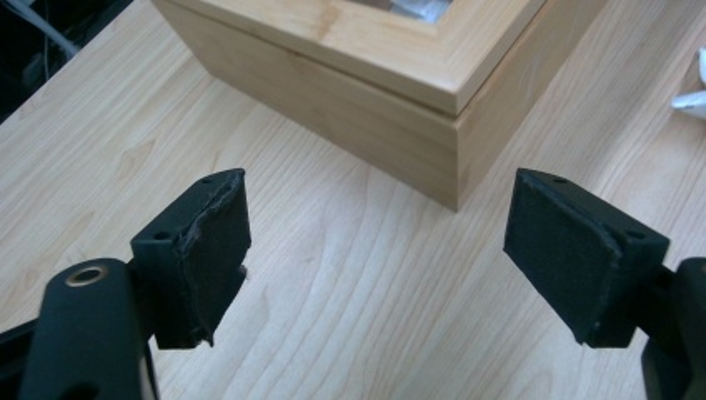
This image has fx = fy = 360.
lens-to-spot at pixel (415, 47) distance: 129 mm
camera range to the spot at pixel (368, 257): 192 mm
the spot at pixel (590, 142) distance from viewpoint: 188 mm
